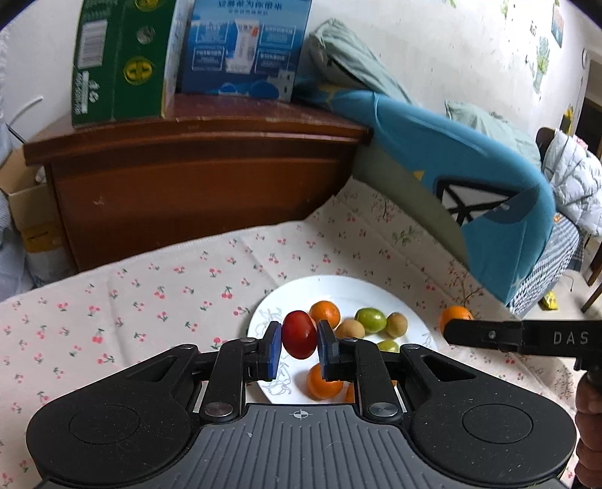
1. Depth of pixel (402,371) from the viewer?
9.0 centimetres
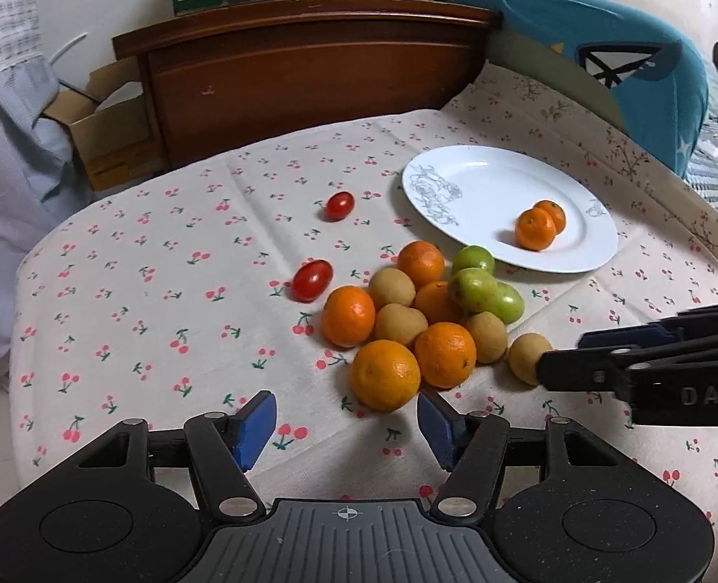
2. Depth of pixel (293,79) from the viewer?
39.3 centimetres
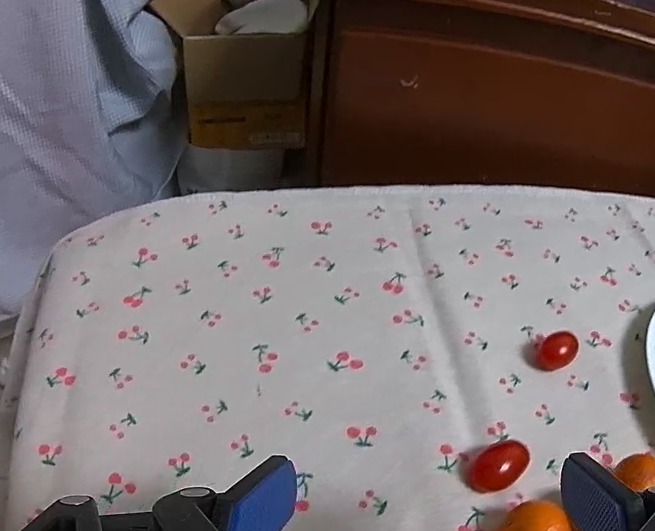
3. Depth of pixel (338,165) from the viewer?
46.2 centimetres
